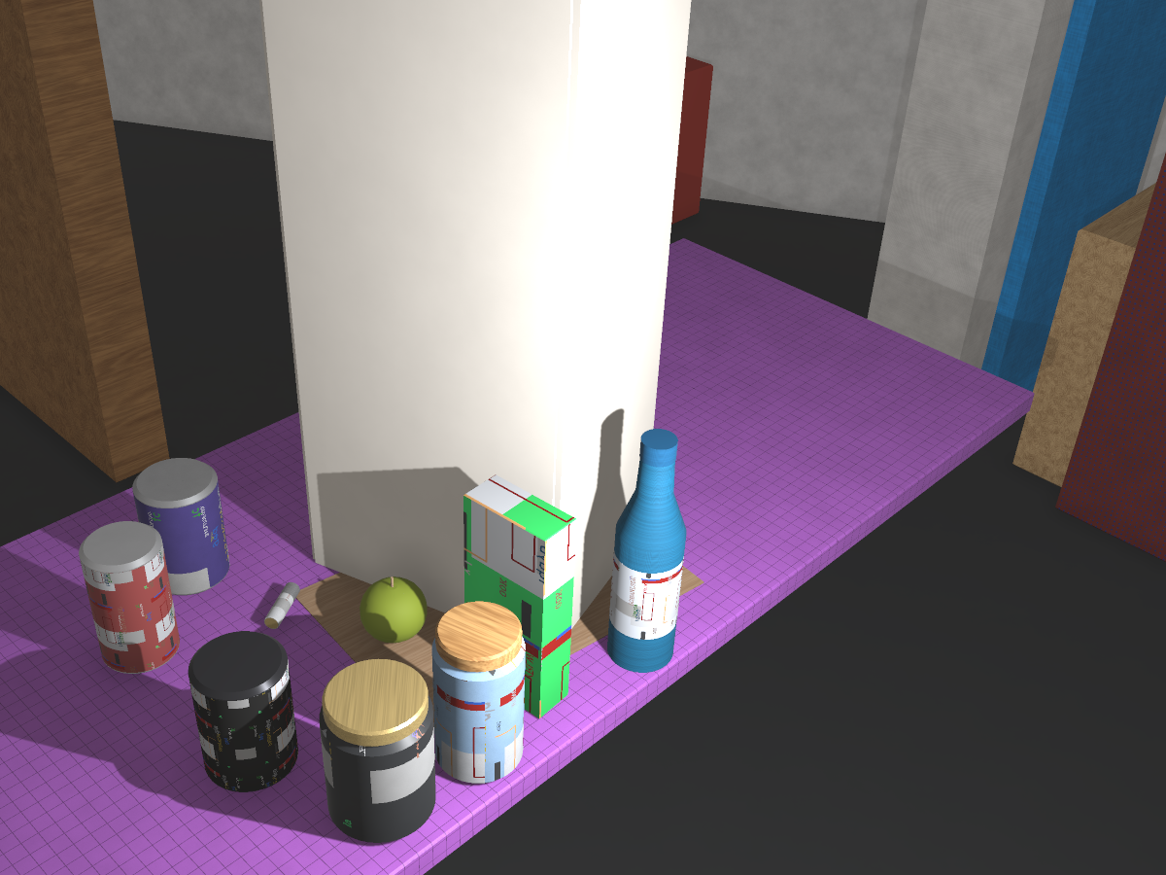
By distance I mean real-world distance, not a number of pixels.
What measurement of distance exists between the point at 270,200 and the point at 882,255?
163.8 centimetres

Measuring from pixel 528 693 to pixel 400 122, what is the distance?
0.477 meters

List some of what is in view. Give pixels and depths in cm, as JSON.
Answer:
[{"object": "can", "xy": [130, 596], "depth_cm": 108.4}, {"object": "box", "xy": [525, 577], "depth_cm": 103.9}]

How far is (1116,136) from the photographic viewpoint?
253.9 centimetres

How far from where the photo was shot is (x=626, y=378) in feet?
3.745

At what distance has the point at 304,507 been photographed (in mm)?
1337

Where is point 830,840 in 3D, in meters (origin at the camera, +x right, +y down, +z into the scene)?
(0.349, 0.568, 1.854)

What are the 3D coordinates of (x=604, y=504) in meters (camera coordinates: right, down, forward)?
(0.020, 0.060, 1.187)

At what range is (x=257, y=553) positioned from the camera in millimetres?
1275

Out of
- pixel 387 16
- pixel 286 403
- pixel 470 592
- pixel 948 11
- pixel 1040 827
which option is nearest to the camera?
pixel 387 16

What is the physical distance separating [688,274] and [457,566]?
0.751 m

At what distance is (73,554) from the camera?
4.141 ft

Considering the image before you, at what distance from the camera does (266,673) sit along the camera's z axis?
3.255 ft

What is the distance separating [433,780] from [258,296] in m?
2.242

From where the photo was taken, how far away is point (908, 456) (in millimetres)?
1458

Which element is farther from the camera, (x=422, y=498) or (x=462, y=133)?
(x=422, y=498)

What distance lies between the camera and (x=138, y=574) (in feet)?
3.533

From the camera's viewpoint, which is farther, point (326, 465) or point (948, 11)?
point (948, 11)
